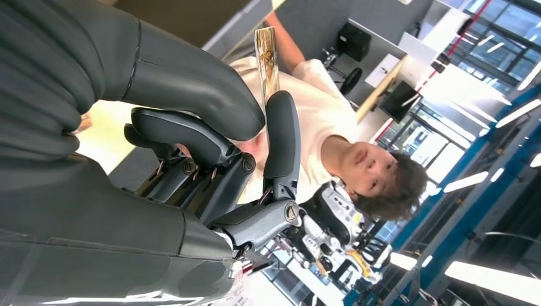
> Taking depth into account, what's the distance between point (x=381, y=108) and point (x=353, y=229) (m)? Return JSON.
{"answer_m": 1.70}
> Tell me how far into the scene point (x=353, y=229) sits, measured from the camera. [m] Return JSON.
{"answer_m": 1.84}
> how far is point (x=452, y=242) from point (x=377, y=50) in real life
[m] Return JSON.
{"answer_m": 2.81}
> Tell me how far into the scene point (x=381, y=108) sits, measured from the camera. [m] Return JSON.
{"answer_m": 3.02}
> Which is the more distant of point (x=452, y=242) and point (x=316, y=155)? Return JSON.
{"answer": "point (x=452, y=242)"}
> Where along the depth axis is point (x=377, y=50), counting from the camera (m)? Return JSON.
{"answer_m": 2.94}
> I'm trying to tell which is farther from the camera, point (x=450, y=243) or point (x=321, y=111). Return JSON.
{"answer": "point (x=450, y=243)"}
